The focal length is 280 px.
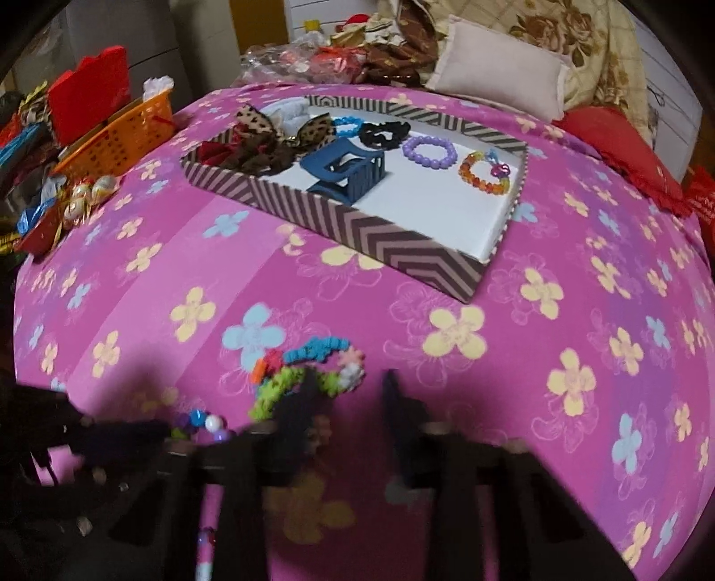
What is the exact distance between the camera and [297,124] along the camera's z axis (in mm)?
291

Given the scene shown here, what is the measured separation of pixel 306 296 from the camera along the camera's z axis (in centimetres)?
16.4

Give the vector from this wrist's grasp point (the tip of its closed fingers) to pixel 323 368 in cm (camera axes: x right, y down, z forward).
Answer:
(-1.2, -0.5, 0.7)

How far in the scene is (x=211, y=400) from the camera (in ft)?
0.428

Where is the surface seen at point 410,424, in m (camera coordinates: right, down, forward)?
(0.022, 0.040, 0.084)

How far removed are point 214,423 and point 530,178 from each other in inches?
14.23

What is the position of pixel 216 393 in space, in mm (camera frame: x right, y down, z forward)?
(-70, 48, 133)

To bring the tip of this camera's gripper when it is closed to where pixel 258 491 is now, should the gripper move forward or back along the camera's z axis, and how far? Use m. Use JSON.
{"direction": "back", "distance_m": 0.073}

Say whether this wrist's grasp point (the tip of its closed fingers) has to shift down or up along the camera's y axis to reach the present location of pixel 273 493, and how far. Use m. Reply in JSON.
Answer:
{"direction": "down", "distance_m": 0.051}

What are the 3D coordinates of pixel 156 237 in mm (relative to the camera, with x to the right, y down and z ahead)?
(-189, -69, 221)

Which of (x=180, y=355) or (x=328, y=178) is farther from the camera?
(x=328, y=178)

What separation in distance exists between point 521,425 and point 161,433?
0.188m

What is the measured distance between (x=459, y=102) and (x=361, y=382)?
529 mm

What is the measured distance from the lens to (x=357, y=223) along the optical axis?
15.5 centimetres

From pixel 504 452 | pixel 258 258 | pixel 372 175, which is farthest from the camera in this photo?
pixel 372 175

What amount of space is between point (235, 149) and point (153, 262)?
0.159 meters

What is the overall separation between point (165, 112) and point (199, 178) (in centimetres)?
40.4

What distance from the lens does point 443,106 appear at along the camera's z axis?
0.356 meters

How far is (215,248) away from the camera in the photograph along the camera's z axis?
0.198 meters

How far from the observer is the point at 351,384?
12.8 cm

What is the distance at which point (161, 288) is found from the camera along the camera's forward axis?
0.180 m

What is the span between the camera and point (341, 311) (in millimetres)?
156

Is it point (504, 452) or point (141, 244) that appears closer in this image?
point (504, 452)

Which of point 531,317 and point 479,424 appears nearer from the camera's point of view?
point 479,424

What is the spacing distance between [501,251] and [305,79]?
839mm

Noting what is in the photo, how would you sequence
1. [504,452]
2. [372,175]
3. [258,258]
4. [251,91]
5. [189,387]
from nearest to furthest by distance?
[504,452], [189,387], [258,258], [372,175], [251,91]

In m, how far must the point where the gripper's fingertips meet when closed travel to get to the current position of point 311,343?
0.028
